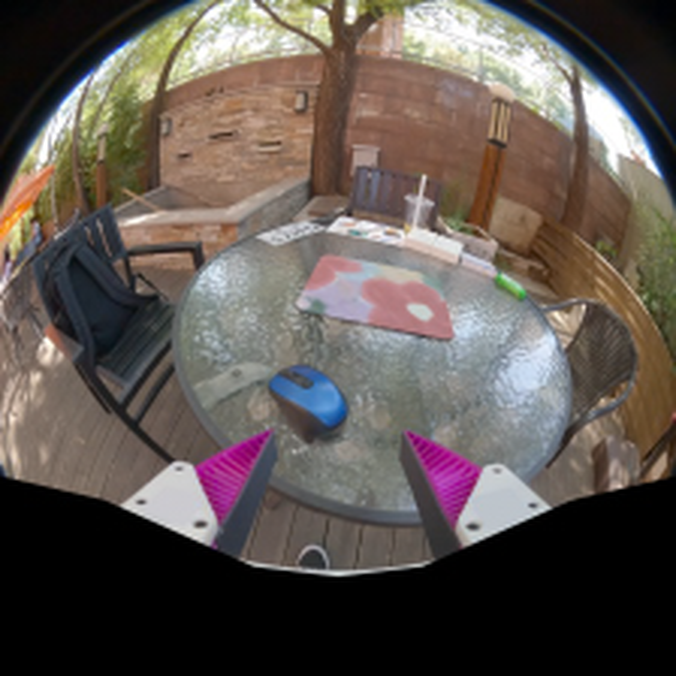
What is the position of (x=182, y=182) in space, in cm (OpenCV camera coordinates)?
(-244.4, -242.3, 304.0)

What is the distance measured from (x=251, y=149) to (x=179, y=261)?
2.042 metres

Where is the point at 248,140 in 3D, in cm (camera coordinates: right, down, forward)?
(-118.4, -260.3, 259.8)

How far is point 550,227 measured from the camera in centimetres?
241.9

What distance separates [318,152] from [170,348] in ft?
9.718

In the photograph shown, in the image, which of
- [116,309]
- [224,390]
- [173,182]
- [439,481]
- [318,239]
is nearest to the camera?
[439,481]

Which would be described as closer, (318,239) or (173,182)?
(318,239)

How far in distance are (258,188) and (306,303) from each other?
3464 millimetres

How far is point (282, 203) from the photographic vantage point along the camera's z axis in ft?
7.408

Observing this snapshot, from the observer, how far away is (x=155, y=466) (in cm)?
79.3

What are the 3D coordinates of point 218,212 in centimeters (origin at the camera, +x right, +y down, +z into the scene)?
(-88.7, -92.2, 165.5)

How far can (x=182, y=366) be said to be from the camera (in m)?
0.297

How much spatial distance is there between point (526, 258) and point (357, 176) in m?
3.131

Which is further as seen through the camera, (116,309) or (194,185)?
(194,185)

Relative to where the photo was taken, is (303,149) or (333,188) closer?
(303,149)

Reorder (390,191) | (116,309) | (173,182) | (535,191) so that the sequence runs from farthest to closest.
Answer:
1. (173,182)
2. (535,191)
3. (390,191)
4. (116,309)

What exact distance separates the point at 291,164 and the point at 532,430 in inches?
140.15

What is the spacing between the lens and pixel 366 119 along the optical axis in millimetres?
2451

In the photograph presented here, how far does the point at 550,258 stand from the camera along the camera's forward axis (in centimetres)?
251.0

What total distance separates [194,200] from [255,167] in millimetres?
1190

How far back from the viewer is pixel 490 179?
1.723 m

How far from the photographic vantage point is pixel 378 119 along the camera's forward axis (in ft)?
7.972

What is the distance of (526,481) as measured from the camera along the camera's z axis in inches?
8.50
